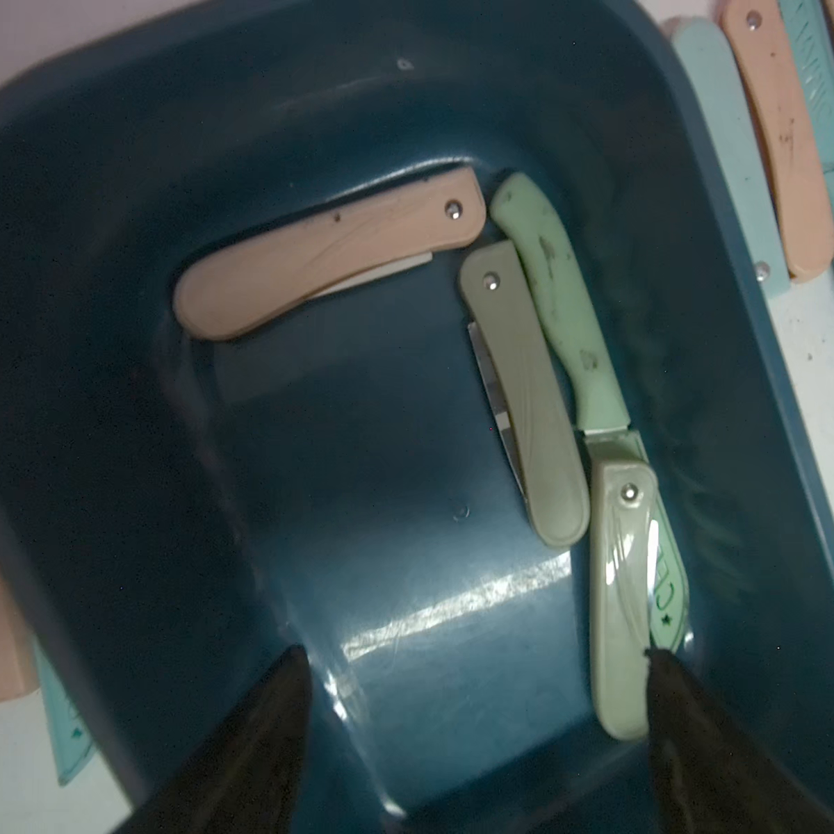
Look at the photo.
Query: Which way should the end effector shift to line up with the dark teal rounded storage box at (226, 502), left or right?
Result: left
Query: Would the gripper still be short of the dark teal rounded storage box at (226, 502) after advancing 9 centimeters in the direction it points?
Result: no
